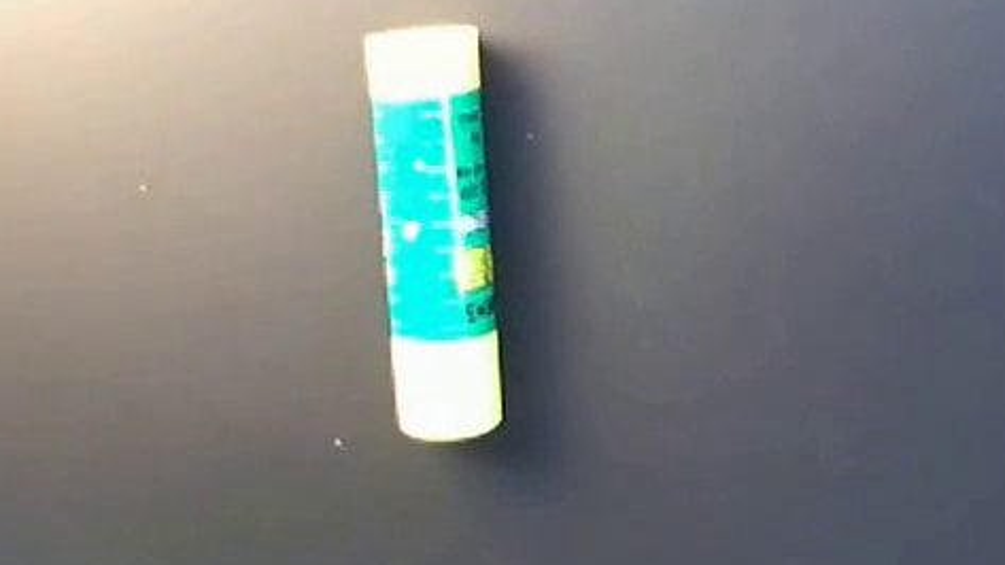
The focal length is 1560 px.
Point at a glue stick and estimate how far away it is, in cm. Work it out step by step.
Location: (417, 56)
Edge pixels: (420, 28), (445, 440)
Size in the image = sqrt((445 - 420)^2 + (440 - 28)^2) = 413 px
Physical size: about 11.7 cm
Depth = focal length * physical size / size in the image = 1560 * 11.7 / 413 = 44.2 cm
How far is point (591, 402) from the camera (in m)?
0.485
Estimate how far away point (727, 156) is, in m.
0.453
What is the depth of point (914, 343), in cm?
46.3
